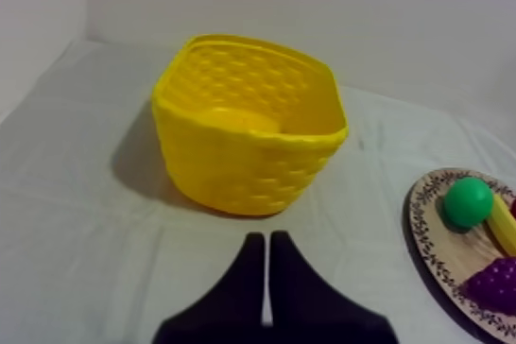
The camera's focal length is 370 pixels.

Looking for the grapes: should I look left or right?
right
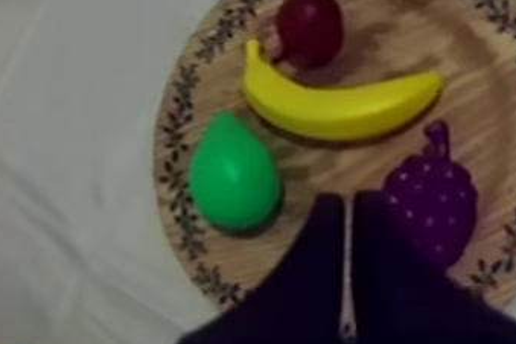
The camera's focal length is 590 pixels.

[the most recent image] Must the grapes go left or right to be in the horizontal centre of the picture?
left
